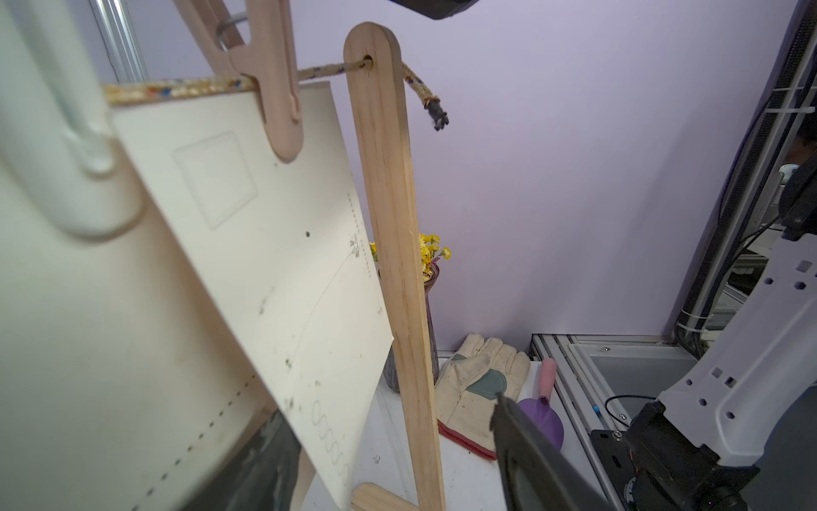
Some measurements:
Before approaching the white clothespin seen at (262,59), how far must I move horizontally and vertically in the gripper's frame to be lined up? 1.6 in left and 3.8 in up
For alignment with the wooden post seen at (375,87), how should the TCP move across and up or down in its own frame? 0.5 in left and 3.6 in up
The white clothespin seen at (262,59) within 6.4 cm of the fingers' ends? No
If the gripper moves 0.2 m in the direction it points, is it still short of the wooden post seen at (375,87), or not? No
